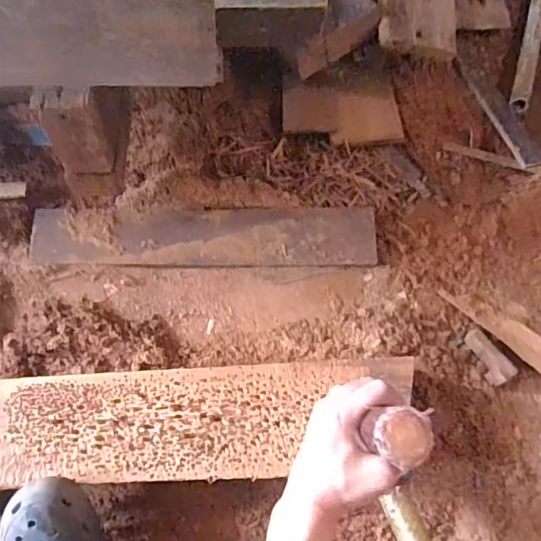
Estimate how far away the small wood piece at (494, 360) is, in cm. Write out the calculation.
Edges: (467, 332), (509, 381)
True size ≈ 8.2 cm
Size in pixels = √((509 - 467)² + (381 - 332)²) = 65 px
Focal length ≈ 500 px
Depth = focal length · true size / size in pixels = 500 · 8.2 / 65 = 63.1 cm
